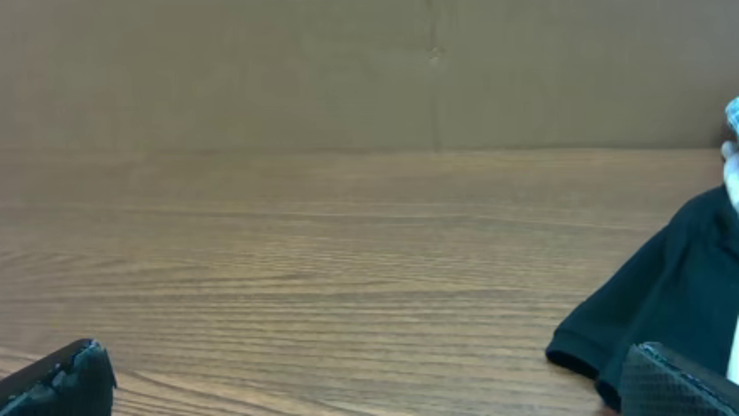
Straight-line range from the fingertips to the black garment at pixel (659, 310): 303 mm.
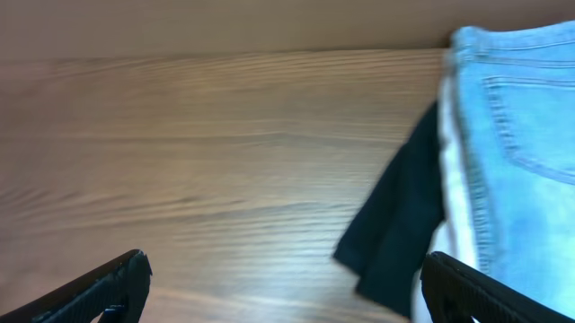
Straight-line range from the fingertips to the black garment at pixel (394, 234): 279 mm.
